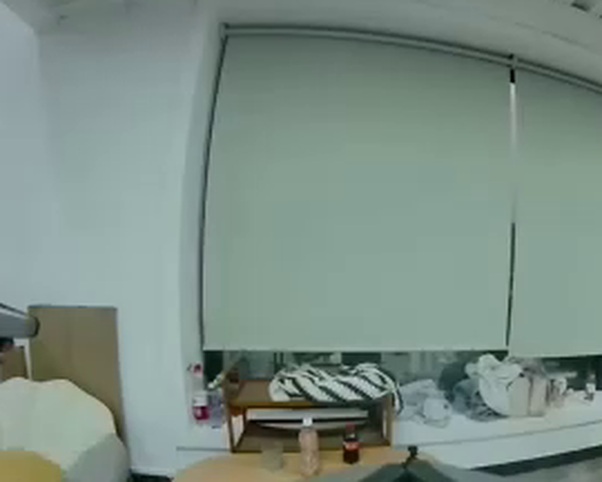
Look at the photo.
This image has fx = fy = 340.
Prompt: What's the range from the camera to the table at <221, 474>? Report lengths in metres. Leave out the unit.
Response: 1.10

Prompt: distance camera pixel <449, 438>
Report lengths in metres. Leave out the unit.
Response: 1.44

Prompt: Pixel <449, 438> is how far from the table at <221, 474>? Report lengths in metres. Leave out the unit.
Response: 1.15

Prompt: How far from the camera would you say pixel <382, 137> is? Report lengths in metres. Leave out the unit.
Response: 1.81

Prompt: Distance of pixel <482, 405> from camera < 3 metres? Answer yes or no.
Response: yes

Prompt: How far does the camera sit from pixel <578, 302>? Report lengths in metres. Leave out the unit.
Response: 1.58

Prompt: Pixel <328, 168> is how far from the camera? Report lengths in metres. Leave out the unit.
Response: 1.83

